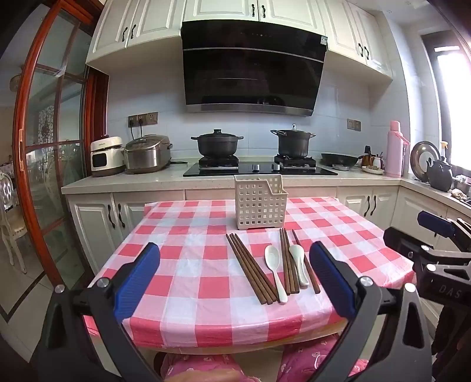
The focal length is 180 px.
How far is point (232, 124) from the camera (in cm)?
125.3
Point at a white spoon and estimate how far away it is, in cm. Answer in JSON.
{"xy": [275, 269], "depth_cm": 34.5}
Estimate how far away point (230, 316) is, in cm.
23.8
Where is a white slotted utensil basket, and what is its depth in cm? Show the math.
Position in the image: (260, 203)
Edge pixels: (235, 202), (286, 201)
Size in the image = sqrt((286 - 235)^2 + (202 - 201)^2) = 51 px
Actual size ≈ 14.6 cm
Depth = focal length * actual size / size in the image = 180 * 14.6 / 51 = 51.5 cm
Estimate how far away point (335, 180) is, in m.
0.789
